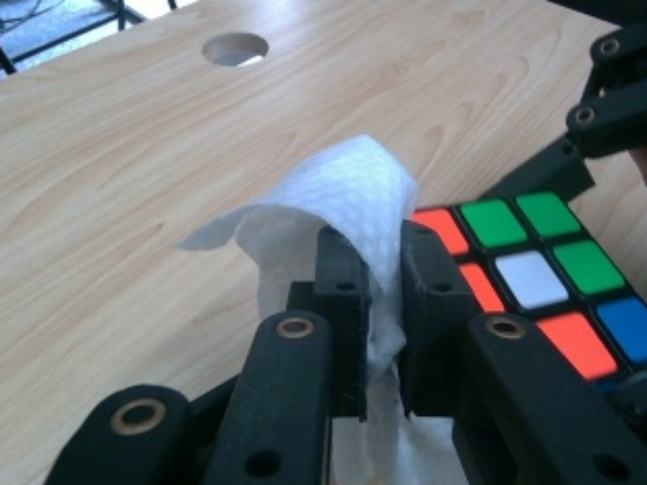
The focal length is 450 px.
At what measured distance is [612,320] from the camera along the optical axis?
10.5 centimetres

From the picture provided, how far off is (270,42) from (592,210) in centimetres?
25.3

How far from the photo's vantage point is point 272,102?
0.978 ft

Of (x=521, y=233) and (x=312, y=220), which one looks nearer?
(x=312, y=220)

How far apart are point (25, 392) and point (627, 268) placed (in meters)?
0.274

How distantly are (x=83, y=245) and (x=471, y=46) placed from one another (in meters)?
0.305

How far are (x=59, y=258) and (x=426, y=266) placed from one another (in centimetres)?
20.0

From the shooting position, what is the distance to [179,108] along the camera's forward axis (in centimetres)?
29.3

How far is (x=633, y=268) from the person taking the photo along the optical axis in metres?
0.218

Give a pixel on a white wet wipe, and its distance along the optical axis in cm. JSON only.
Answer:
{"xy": [339, 202], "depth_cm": 9.1}

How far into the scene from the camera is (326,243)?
9.3 centimetres

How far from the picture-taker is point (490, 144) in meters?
0.274

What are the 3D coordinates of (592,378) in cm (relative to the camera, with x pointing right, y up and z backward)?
(5.9, -3.0, -9.7)

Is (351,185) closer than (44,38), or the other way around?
(351,185)

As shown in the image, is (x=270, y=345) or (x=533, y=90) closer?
(x=270, y=345)

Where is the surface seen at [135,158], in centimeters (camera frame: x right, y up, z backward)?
(-10.9, 4.9, -26.3)

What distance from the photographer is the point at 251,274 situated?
21.4 cm

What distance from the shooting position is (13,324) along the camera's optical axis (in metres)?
0.197

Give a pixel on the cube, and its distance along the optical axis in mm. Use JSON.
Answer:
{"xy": [533, 278], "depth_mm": 111}
